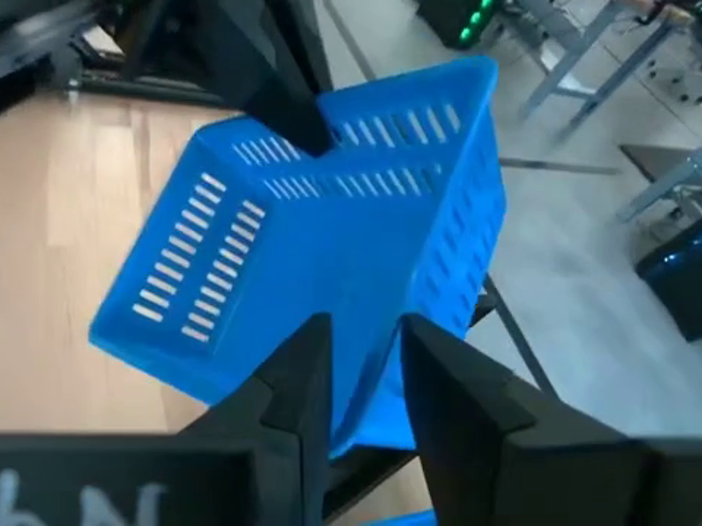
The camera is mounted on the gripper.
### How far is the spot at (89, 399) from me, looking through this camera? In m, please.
0.38

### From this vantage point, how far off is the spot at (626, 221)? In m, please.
2.76

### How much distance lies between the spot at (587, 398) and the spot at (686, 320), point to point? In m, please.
0.89

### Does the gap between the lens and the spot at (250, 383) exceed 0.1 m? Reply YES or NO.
NO

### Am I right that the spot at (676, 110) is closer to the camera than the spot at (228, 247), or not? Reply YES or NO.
NO

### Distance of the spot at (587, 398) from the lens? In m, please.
1.75

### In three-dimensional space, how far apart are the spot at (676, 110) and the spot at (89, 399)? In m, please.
5.11

